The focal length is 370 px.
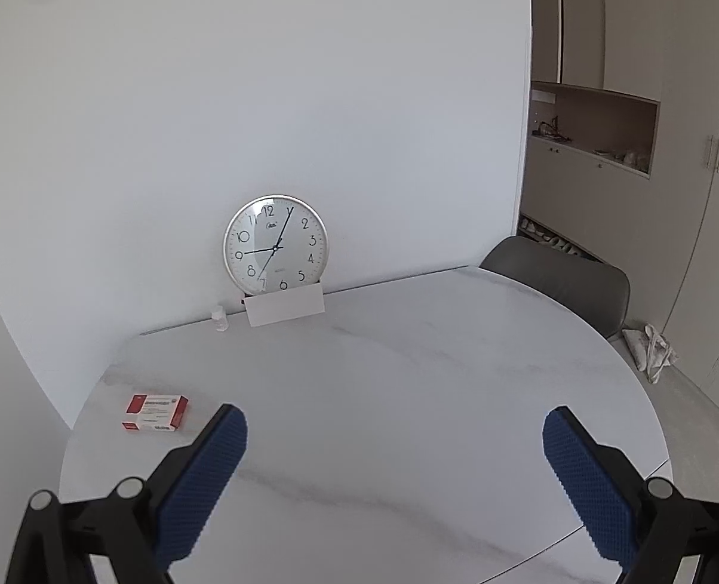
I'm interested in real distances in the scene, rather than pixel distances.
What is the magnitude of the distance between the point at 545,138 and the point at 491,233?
5.931 feet

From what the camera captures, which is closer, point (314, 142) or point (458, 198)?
point (314, 142)

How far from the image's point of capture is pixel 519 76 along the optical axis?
848 millimetres

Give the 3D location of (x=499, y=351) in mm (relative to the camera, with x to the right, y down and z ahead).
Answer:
(306, 129, 757)

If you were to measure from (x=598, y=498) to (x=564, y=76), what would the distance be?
2.673m

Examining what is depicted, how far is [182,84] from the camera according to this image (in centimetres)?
64.7

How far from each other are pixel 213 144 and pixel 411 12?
560 mm

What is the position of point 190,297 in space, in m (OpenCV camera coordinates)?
(-0.447, 0.008, 0.897)

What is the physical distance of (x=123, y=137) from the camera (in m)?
0.656

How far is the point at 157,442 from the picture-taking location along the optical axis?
0.590m

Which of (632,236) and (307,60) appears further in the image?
(632,236)

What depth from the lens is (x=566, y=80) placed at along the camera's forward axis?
6.109 feet

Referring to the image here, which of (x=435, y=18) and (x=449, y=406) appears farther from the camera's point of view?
(x=435, y=18)

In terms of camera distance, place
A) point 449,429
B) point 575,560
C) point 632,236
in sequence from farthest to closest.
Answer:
1. point 632,236
2. point 449,429
3. point 575,560

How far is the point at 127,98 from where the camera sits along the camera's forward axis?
0.615 metres

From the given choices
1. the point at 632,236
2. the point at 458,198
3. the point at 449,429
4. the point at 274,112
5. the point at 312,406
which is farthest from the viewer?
the point at 632,236

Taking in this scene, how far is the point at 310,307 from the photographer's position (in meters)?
0.907

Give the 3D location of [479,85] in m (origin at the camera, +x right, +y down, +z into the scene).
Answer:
(0.305, -0.560, 0.837)

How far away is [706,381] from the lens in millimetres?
1269

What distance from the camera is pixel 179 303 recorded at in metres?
0.896

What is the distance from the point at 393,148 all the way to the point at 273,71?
1.158ft

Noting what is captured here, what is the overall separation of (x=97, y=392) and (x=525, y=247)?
4.164ft

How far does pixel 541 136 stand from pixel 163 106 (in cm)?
258.1
